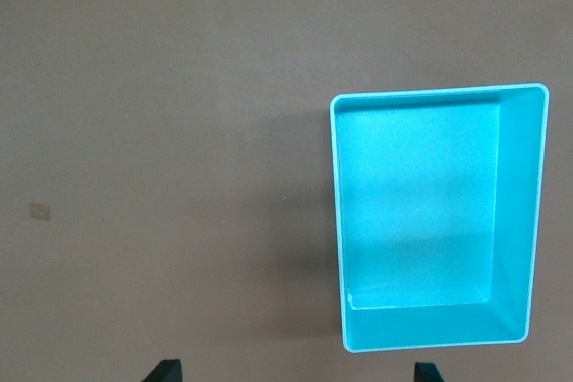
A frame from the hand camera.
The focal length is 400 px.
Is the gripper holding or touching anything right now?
No, the gripper isn't holding or touching anything.
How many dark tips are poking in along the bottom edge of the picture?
Two dark tips
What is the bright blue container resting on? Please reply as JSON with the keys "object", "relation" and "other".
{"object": "bright blue container", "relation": "on", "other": "plain brownish-grey surface"}
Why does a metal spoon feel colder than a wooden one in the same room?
Metal conducts heat away from your hand faster than wood does, so it feels colder even at the same temperature.
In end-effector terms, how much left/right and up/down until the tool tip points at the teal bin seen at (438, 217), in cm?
Right by 17.3 cm, up by 2.9 cm.
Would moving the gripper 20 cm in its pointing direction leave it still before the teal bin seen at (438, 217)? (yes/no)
Yes.
